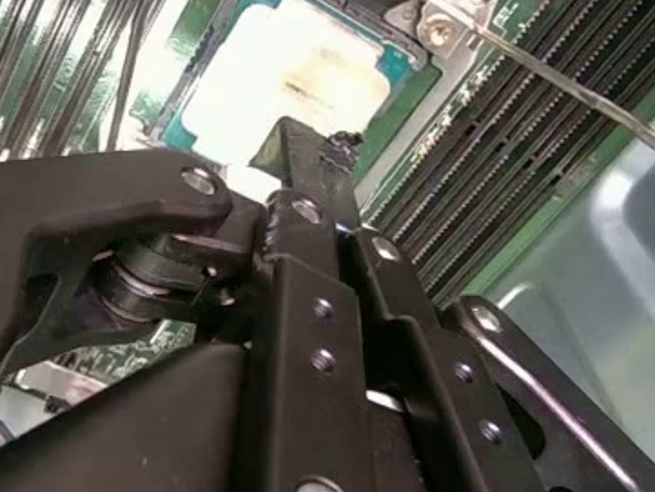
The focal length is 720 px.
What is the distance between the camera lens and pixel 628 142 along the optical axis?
0.683 ft

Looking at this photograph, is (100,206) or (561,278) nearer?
(100,206)

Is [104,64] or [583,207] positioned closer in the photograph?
[104,64]

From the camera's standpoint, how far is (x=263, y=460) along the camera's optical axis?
67mm

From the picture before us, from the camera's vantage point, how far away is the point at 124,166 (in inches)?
3.95

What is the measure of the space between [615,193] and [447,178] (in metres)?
0.047

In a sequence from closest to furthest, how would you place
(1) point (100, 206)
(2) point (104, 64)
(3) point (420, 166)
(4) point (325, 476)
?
(4) point (325, 476)
(1) point (100, 206)
(2) point (104, 64)
(3) point (420, 166)

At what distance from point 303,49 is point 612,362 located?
107mm

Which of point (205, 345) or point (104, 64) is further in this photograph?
point (104, 64)

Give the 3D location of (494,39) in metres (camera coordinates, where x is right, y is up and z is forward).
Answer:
(0.038, 0.048, 0.169)

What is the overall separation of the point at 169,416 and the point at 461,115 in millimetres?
142

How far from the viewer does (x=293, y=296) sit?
3.70 inches

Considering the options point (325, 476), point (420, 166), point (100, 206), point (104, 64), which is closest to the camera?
point (325, 476)

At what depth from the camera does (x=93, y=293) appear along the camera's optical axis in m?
0.104

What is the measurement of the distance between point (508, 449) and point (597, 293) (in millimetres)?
120

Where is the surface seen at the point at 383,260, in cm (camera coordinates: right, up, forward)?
(0.9, -0.2, 12.3)

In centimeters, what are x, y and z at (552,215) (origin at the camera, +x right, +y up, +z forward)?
(6.5, 0.9, 21.7)

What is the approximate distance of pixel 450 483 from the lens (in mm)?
82

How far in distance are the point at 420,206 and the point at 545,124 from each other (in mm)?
40

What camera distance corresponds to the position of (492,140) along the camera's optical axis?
19.8 cm

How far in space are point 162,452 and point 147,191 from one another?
4.1cm

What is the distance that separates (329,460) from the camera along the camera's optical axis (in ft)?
0.232

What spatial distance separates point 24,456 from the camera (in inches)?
2.39
